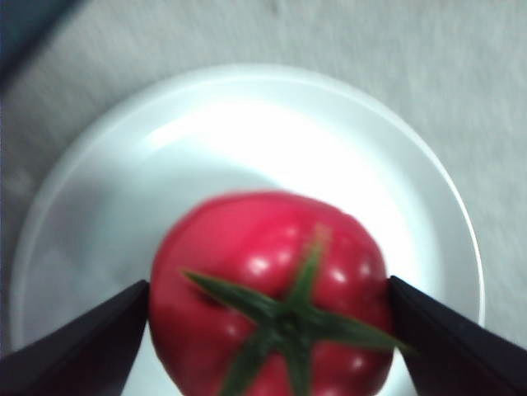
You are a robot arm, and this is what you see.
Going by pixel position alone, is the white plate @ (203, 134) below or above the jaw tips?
The white plate @ (203, 134) appears above the jaw tips in the shot.
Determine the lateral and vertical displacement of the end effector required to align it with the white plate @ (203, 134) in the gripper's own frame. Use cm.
The offset is 3.2cm left and 3.8cm up.
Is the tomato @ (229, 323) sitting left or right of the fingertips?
Should be left.
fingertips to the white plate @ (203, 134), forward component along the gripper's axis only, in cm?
7.0cm forward.
